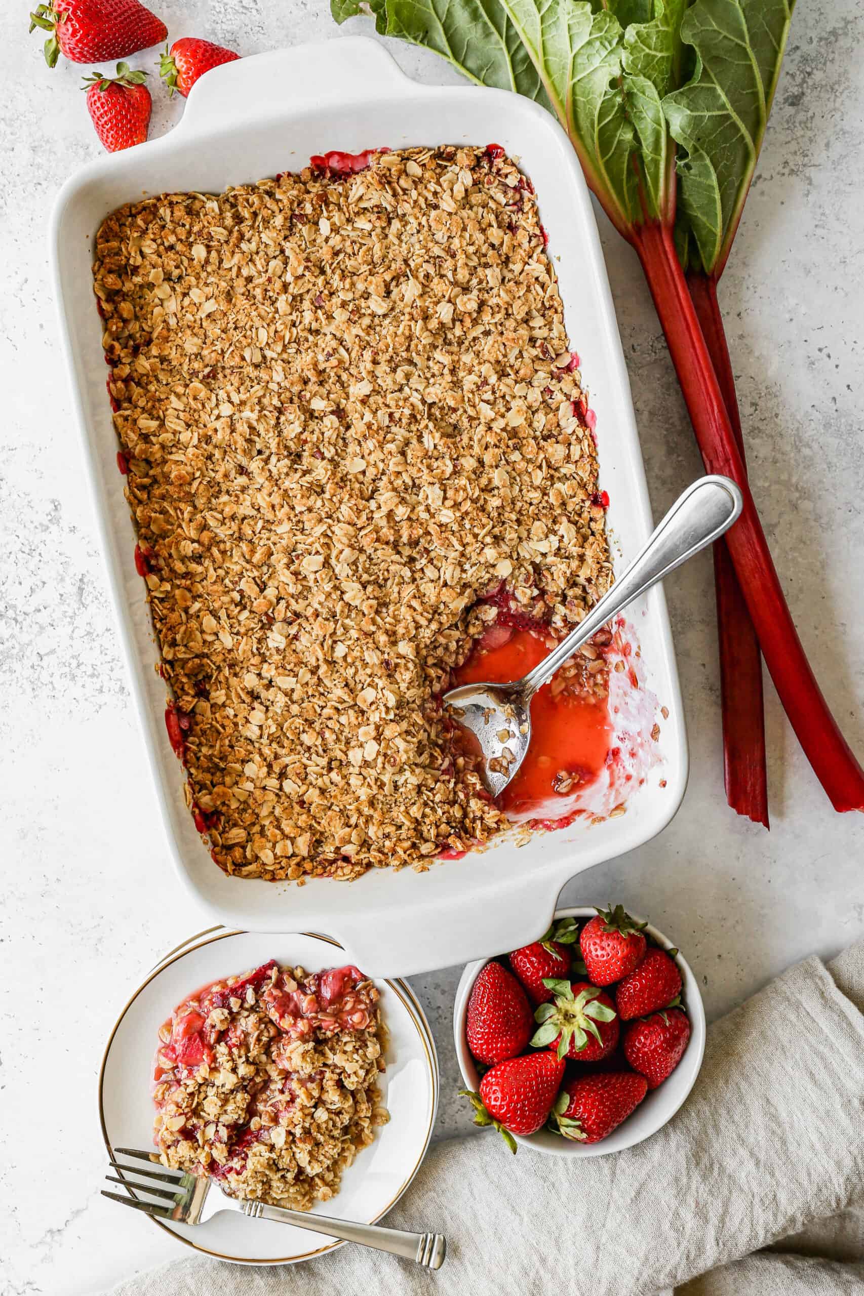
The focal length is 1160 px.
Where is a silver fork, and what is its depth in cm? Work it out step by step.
Location: (209, 1204)
Endpoints: (105, 1176), (445, 1253)
Apparent size = √((445 − 105)² + (1253 − 1176)²) = 349 px
Actual size ≈ 16.3 cm
Depth = focal length × actual size ÷ apparent size = 1160 × 16.3 ÷ 349 = 54.2 cm
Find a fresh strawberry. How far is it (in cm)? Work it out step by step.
Location: (518, 1094)
Endpoints: (475, 1124), (560, 1060)
Apparent size = √((560 − 475)² + (1124 − 1060)²) = 106 px
Actual size ≈ 4.8 cm
Depth = focal length × actual size ÷ apparent size = 1160 × 4.8 ÷ 106 = 52.5 cm
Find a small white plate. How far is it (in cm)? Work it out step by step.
Location: (368, 1164)
Endpoints: (130, 1001), (413, 1177)
Apparent size = √((413 − 130)² + (1177 − 1001)²) = 333 px
Actual size ≈ 15.9 cm
Depth = focal length × actual size ÷ apparent size = 1160 × 15.9 ÷ 333 = 55.4 cm
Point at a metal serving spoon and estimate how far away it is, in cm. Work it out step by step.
Location: (649, 568)
Endpoints: (477, 767), (732, 482)
Apparent size = √((732 − 477)² + (767 − 482)²) = 382 px
Actual size ≈ 16.3 cm
Depth = focal length × actual size ÷ apparent size = 1160 × 16.3 ÷ 382 = 49.5 cm
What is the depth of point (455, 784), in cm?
53.2
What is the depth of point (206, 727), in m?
0.510
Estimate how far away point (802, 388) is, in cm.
56.2
